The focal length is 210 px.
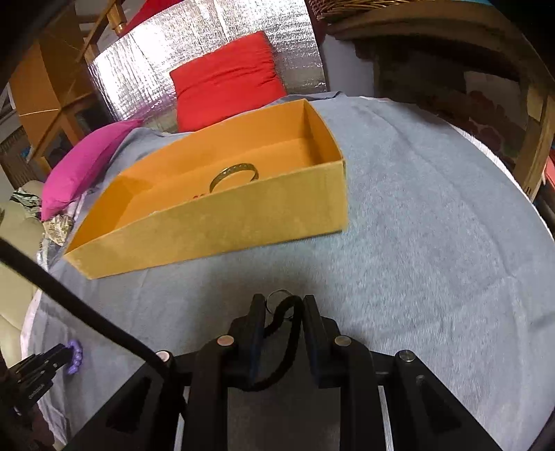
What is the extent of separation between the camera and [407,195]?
0.172 m

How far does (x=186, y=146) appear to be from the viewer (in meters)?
0.286

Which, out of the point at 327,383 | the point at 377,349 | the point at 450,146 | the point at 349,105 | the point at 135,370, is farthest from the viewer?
the point at 349,105

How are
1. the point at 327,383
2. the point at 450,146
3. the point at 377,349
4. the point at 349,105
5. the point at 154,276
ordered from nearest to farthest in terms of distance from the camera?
the point at 327,383
the point at 377,349
the point at 154,276
the point at 450,146
the point at 349,105

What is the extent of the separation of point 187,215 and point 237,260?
5.6 centimetres

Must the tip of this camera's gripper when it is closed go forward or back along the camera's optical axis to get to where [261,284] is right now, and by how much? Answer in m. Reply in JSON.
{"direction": "forward", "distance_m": 0.026}

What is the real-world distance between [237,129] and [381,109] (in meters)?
0.266

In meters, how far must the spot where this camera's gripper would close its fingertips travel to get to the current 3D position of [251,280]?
0.039

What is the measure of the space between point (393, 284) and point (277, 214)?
9.4 centimetres

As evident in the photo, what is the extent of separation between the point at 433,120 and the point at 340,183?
1.112 ft

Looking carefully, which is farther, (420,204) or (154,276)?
(154,276)

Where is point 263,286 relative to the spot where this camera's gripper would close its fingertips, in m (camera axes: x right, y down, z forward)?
(-0.014, -0.006, 0.025)

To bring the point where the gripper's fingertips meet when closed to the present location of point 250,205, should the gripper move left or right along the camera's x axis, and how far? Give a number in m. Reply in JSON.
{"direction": "left", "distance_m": 0.021}

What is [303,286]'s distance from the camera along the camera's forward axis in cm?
14.7

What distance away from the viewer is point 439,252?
0.131 meters

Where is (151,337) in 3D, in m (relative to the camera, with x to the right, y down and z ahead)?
(-0.112, 0.080, 0.147)

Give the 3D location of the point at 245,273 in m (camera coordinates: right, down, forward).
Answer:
(-0.028, 0.022, 0.165)

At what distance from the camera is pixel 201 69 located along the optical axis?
1.836ft

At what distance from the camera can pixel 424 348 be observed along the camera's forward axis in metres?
0.097

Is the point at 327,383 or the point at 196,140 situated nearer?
the point at 327,383

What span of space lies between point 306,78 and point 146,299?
36.37 inches

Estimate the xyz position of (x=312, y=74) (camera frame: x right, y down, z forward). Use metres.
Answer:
(0.130, -0.697, 0.662)

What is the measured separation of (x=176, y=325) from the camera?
0.149 m

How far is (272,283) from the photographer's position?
154 millimetres

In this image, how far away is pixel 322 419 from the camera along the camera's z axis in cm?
8.8

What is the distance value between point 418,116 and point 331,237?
13.42 inches

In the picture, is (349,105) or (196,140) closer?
(196,140)
